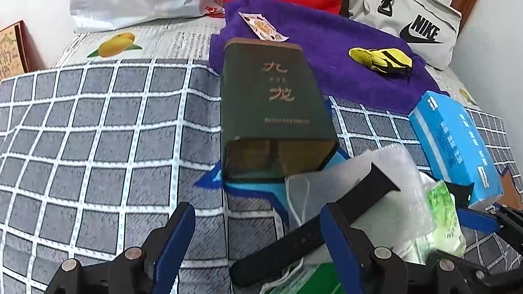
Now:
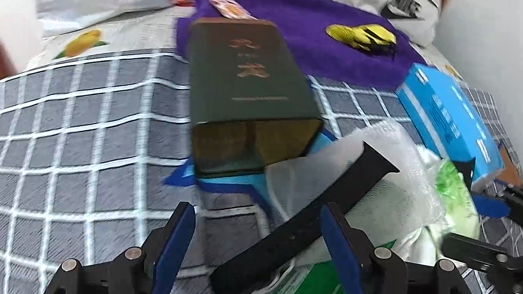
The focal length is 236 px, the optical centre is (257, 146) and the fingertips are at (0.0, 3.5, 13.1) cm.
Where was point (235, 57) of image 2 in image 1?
[266, 81]
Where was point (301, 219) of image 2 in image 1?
[311, 225]
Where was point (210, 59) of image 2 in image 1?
[244, 80]
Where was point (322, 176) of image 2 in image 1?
[333, 190]
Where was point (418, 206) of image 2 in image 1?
[412, 223]
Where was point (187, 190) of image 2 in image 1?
[215, 193]
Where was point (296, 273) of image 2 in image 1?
[304, 270]
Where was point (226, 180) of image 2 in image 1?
[250, 186]
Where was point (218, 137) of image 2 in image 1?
[245, 148]
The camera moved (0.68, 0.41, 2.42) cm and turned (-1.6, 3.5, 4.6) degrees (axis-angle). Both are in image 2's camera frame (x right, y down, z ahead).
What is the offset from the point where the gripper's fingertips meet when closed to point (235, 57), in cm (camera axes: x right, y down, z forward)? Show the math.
Same point in image 1: (266, 81)
Lens distortion: too large to triangulate
Estimated depth ~ 14.9 cm
Right of the camera ~ -1.4 cm
Down from the camera ~ -5.9 cm
Offset = (right, down, depth) - fingertips = (-1.4, -5.9, 14.9) - (0.0, 3.5, 13.1) = (-1.4, -9.4, 1.8) cm
Between the fingers? no
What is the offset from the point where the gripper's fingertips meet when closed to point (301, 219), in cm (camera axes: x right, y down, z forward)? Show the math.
Same point in image 1: (311, 225)
Lens distortion: small
With the camera's turn undone = (311, 225) rotated by (1.6, -3.5, -4.6) degrees = (301, 213)
Disparity in y = 213 - 219 = -6 px, too small to triangulate
Estimated depth ~ 13.4 cm
Right of the camera ~ 2.6 cm
Down from the camera ~ 4.4 cm
Offset = (right, down, depth) - fingertips = (2.6, 4.4, 13.4) - (0.0, 3.5, 13.1) = (2.6, 0.9, 0.3) cm
Between the fingers? maybe
